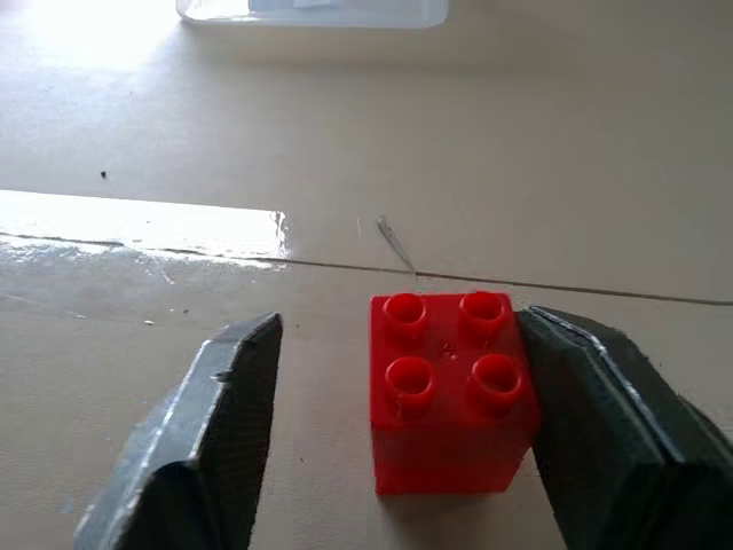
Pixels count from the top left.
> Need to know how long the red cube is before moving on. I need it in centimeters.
4.7
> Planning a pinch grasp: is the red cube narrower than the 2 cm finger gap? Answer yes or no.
No.
